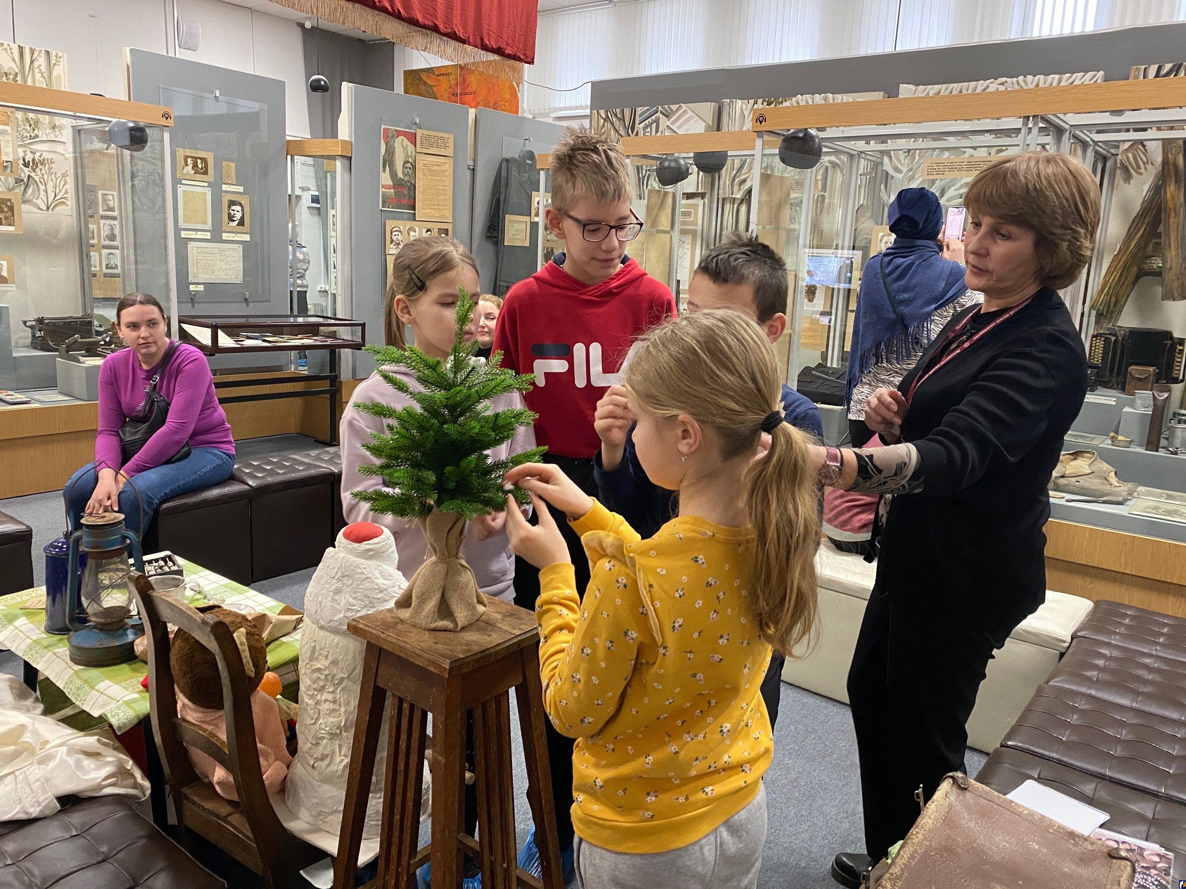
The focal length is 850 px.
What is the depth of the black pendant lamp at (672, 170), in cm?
507.4
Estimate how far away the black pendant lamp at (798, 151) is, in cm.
405.5
